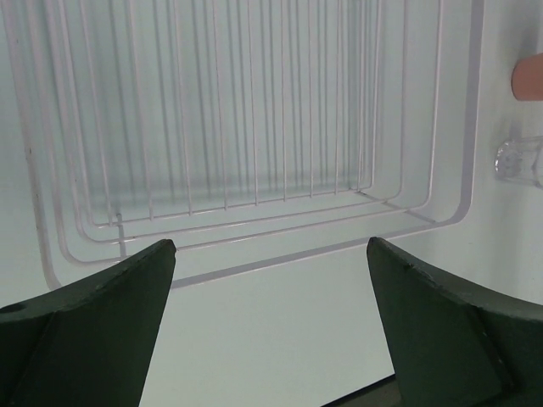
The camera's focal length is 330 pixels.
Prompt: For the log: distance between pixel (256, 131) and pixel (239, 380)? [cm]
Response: Looks like 25.1 cm.

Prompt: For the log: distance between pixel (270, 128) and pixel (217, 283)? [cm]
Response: Looks like 15.5 cm.

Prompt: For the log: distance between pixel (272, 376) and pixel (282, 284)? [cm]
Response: Looks like 10.4 cm.

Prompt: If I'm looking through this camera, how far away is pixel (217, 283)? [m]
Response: 0.312 m or so.

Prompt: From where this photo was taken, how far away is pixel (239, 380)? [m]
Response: I'd say 0.338 m.

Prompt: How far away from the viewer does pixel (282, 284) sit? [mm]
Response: About 345 mm.

